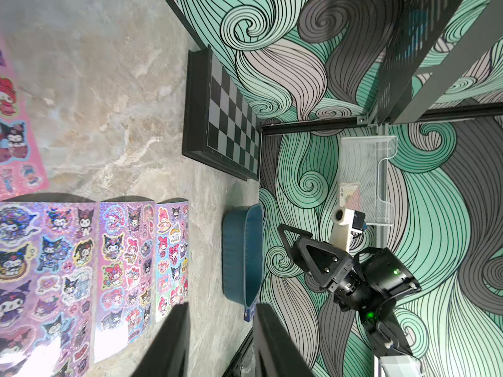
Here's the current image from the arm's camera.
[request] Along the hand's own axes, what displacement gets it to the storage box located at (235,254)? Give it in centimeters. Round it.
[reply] right 3, down 26 and forward 33
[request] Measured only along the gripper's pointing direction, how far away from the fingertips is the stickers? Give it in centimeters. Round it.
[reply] 7
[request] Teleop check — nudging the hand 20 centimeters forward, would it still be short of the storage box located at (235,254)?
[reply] yes
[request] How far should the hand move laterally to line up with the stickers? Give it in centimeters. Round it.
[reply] left 16
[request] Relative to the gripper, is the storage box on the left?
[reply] no
